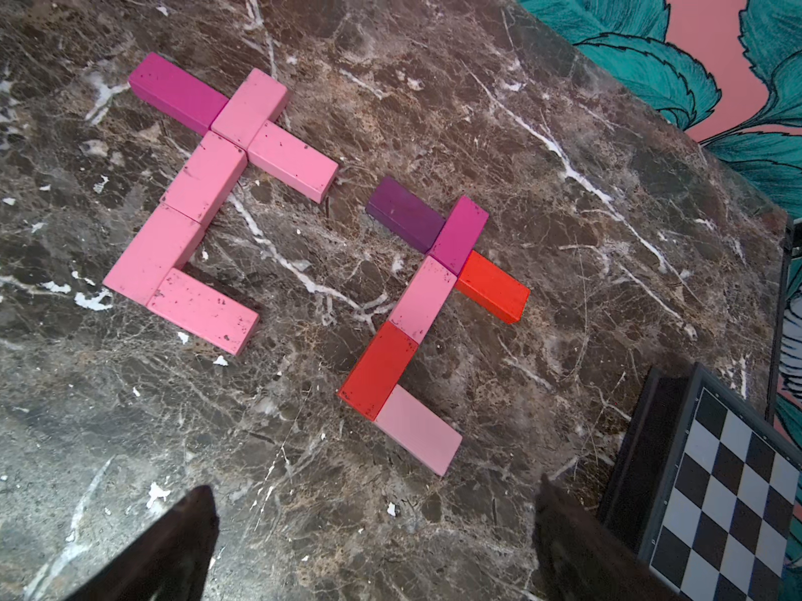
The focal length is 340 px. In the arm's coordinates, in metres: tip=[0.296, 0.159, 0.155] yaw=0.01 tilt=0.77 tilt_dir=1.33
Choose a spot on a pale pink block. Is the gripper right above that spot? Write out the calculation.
Pale pink block: pixel (419, 430)
Spot straight below the gripper: (324, 447)
Error right in the picture ≈ 0.063 m
Error up in the picture ≈ 0.011 m
Picture right, in the arm's axes = (cos(yaw), sin(yaw)) = (cos(0.01), sin(0.01)) = (1.000, 0.010)
Picture up, in the arm's axes = (-sin(yaw), cos(yaw)) = (-0.010, 1.000)
Move = error right · picture right + error up · picture up = 0.063 · (1.000, 0.010) + 0.011 · (-0.010, 1.000) = (0.063, 0.012) m
Target = tip + move = (0.296, 0.159) + (0.063, 0.012) = (0.359, 0.171) m
Length of the move = √(0.063² + 0.012²) = 0.064 m
Lined up (within 0.02 m)? 0.064 ≥ 0.02, so no
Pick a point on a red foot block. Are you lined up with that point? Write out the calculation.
Red foot block: pixel (369, 384)
Spot straight below the gripper: (324, 447)
Error right in the picture ≈ 0.026 m
Error up in the picture ≈ 0.039 m
Picture right, in the arm's axes = (cos(yaw), sin(yaw)) = (cos(0.01), sin(0.01)) = (1.000, 0.010)
Picture up, in the arm's axes = (-sin(yaw), cos(yaw)) = (-0.010, 1.000)
Move = error right · picture right + error up · picture up = 0.026 · (1.000, 0.010) + 0.039 · (-0.010, 1.000) = (0.026, 0.039) m
Target = tip + move = (0.296, 0.159) + (0.026, 0.039) = (0.322, 0.198) m
Length of the move = √(0.026² + 0.039²) = 0.047 m
Lined up (within 0.02 m)? 0.047 ≥ 0.02, so no
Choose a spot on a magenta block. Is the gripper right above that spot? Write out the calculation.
Magenta block: pixel (165, 86)
Spot straight below the gripper: (324, 447)
Error right in the picture ≈ -0.127 m
Error up in the picture ≈ 0.227 m
Picture right, in the arm's axes = (cos(yaw), sin(yaw)) = (cos(0.01), sin(0.01)) = (1.000, 0.010)
Picture up, in the arm's axes = (-sin(yaw), cos(yaw)) = (-0.010, 1.000)
Move = error right · picture right + error up · picture up = -0.127 · (1.000, 0.010) + 0.227 · (-0.010, 1.000) = (-0.129, 0.226) m
Target = tip + move = (0.296, 0.159) + (-0.129, 0.226) = (0.167, 0.385) m
Length of the move = √((-0.129)² + 0.226²) = 0.260 m
Lined up (within 0.02 m)? 0.260 ≥ 0.02, so no
